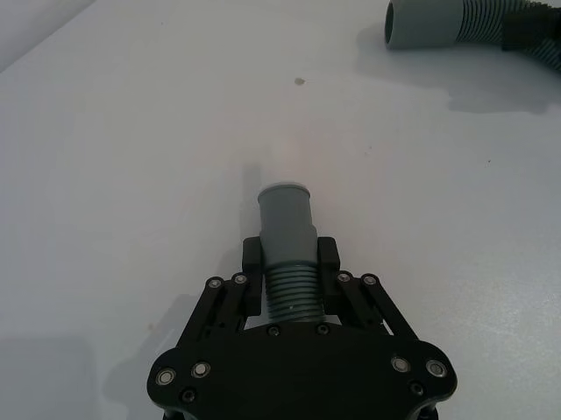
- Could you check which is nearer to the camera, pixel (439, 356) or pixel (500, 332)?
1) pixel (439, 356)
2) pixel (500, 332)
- 1)
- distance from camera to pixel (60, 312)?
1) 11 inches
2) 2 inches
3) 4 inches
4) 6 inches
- 4)
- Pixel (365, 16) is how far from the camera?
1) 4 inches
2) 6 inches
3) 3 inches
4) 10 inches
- 4)
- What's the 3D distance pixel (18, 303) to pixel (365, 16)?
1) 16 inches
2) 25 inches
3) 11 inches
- 3)
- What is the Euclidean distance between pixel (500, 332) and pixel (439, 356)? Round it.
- 3 inches
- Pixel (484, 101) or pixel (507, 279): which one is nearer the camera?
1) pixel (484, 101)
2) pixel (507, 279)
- 2)
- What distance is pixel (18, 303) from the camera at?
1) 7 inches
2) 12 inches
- 1)
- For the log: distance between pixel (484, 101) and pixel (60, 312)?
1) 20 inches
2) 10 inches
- 2)
